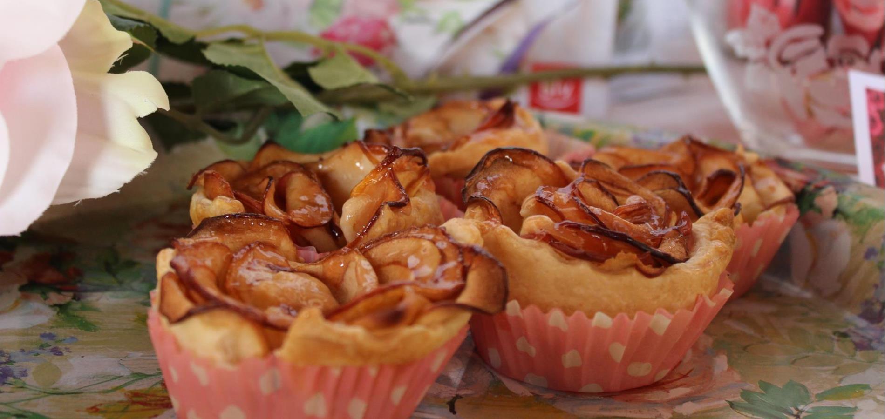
Prompt: need width of the apple rose pastry seen at (593, 270)
Tell me briefly.
Response: 7 cm or so.

Prompt: Figure out whether the apple rose pastry seen at (593, 270) or the green leaf seen at (266, 72) is nearer the camera. Tell me briefly.
Response: Closer: the apple rose pastry

Prompt: Please tell me the depth of the paper baking cup seen at (592, 345) as seen from the camera. Tell me briefly.
Response: Depth: 31 cm.

